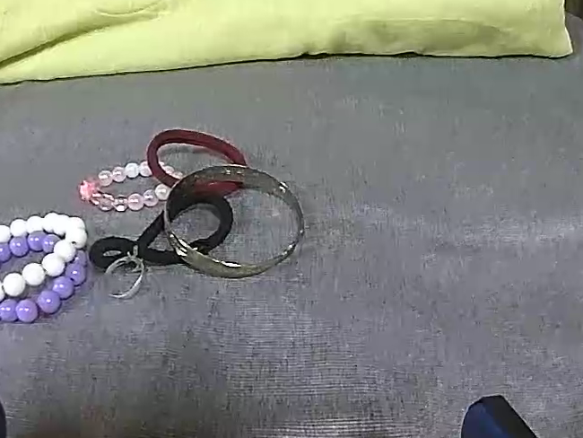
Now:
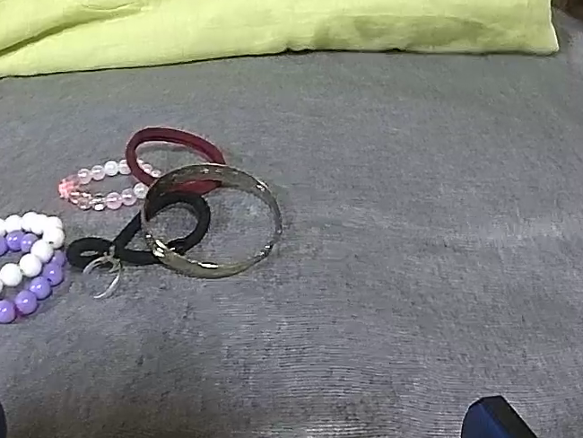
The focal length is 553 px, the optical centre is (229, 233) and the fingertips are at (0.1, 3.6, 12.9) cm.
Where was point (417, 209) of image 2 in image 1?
[434, 210]
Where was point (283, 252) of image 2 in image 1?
[305, 252]
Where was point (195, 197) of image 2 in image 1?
[217, 197]
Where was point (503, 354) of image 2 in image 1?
[523, 351]
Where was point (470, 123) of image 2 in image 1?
[485, 125]
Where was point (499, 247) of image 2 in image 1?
[517, 246]
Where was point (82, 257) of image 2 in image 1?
[104, 257]
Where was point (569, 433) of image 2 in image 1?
out of view
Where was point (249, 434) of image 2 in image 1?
[274, 432]
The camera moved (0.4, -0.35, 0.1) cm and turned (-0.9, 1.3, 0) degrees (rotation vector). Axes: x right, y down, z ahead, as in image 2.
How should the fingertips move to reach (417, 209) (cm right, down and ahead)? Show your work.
Same point in image 1: (434, 210)
Lens distortion: small
Corrected for the turn = (434, 210) rotated by (0.9, -1.3, 0) degrees = (420, 202)
Parallax in y = 202 - 209 = -7 px, too small to triangulate
Depth by eye ≈ 25.5 cm
Right of the camera ≈ 9.0 cm
Down from the camera ≈ -1.1 cm
Offset = (right, down, depth) - fingertips = (9.0, -1.1, 25.5) - (0.1, 3.6, 12.9) = (8.9, -4.7, 12.6) cm
Between the fingers? no
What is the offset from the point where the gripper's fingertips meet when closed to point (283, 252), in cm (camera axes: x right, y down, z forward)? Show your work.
Same point in image 1: (305, 252)
Lens distortion: small
Corrected for the turn = (305, 252) rotated by (0.9, -1.3, 0) degrees = (292, 243)
Parallax in x = 292 - 283 = 9 px, too small to triangulate
Depth by eye ≈ 23.6 cm
Right of the camera = (x - centre x) · depth / focal length = (283 - 229) · 23.6 / 553 = 2.3 cm
Down from the camera = (y - centre y) · depth / focal length = (252 - 233) · 23.6 / 553 = 0.8 cm
Offset = (right, down, depth) - fingertips = (2.3, 0.8, 23.6) - (0.1, 3.6, 12.9) = (2.2, -2.8, 10.7) cm
Between the fingers? no
